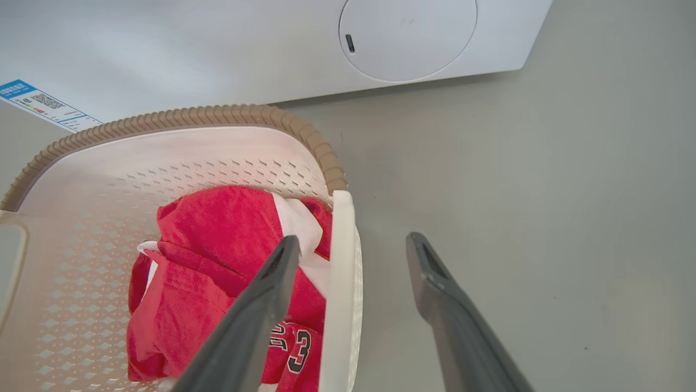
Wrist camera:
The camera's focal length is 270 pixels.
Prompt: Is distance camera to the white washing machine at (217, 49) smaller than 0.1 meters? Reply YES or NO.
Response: NO.

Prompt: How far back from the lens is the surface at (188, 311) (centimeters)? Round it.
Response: Depth: 19 centimeters.

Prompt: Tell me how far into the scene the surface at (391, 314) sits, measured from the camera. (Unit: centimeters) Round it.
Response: I'd say 23 centimeters.

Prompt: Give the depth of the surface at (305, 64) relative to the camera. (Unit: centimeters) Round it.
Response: I'd say 23 centimeters.

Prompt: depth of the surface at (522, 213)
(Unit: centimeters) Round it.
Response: It's about 23 centimeters away.

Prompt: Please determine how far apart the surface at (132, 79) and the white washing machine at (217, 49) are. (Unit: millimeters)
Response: It's about 113 millimeters.

